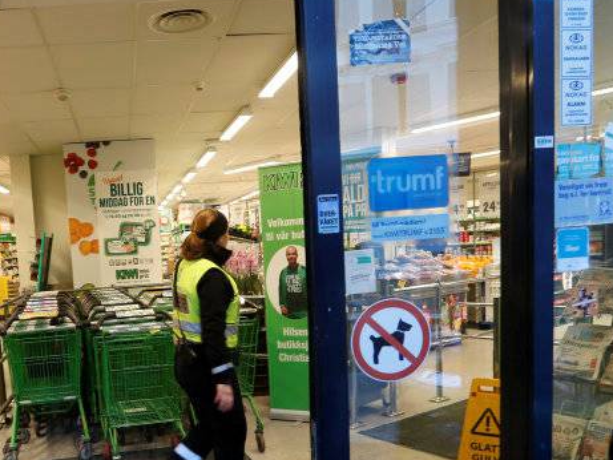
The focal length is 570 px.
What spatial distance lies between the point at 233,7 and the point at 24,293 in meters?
5.32

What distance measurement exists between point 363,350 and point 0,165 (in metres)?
12.4

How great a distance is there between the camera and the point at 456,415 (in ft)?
7.70

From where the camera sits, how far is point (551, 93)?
179 cm

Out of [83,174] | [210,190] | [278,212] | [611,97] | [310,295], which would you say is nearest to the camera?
[310,295]

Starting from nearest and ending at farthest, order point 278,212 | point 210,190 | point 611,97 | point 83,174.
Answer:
point 611,97 < point 278,212 < point 83,174 < point 210,190

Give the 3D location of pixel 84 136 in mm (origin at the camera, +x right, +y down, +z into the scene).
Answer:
(-3690, -1580, 9140)

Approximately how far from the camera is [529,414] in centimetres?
175

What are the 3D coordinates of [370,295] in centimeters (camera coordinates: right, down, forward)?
(17, 20, 176)

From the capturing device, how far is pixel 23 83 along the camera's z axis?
19.3 feet

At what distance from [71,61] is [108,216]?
454cm

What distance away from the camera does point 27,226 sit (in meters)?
10.2

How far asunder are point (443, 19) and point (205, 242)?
5.99ft

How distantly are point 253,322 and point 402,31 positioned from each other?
3.56 meters

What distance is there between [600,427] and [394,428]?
682 millimetres

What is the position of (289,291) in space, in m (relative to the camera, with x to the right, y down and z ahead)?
(-0.18, 0.54, 4.98)

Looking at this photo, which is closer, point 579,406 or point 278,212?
point 579,406

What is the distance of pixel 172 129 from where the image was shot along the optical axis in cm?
931

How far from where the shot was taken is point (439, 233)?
6.23 ft

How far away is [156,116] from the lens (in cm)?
826

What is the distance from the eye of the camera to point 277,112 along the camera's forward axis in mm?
8762

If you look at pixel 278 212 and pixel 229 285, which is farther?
pixel 278 212

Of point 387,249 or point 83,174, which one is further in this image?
point 83,174
